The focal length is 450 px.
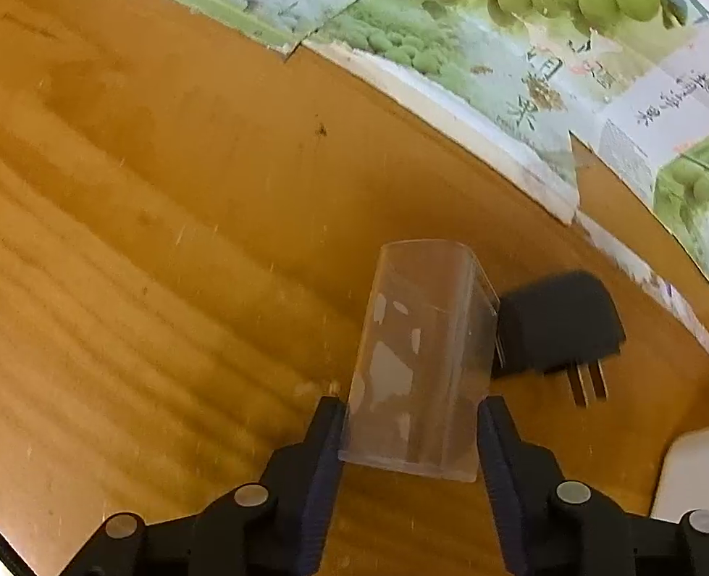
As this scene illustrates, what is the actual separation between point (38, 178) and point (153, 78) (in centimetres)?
6.1

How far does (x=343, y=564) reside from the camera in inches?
4.84

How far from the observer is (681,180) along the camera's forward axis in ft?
0.77

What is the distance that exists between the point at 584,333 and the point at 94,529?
181 millimetres

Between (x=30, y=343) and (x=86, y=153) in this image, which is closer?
(x=30, y=343)

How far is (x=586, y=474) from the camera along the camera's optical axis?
15.9 cm

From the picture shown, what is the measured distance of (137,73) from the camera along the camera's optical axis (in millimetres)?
154

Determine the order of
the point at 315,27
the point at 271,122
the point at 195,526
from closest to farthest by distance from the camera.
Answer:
the point at 195,526 < the point at 271,122 < the point at 315,27

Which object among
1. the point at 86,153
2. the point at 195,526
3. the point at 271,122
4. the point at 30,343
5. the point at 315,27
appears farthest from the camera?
the point at 315,27

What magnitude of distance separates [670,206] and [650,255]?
5.6 centimetres

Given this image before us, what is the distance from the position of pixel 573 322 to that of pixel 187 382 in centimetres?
13.4

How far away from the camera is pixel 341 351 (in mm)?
146

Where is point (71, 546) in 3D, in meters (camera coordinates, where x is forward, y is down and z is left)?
(0.099, 0.077, 0.090)

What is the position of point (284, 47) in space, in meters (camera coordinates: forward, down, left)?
(0.179, -0.108, 0.034)

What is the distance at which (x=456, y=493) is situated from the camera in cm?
14.1

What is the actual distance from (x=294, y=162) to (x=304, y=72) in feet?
0.16

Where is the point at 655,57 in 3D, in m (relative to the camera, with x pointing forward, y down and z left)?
(0.183, -0.133, -0.164)

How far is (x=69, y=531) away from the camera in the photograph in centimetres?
10.1

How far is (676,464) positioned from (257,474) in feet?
0.62

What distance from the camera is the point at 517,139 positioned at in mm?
203

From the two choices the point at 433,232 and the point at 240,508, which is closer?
the point at 240,508

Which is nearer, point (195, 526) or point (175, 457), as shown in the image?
point (195, 526)

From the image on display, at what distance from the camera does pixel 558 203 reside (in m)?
0.20
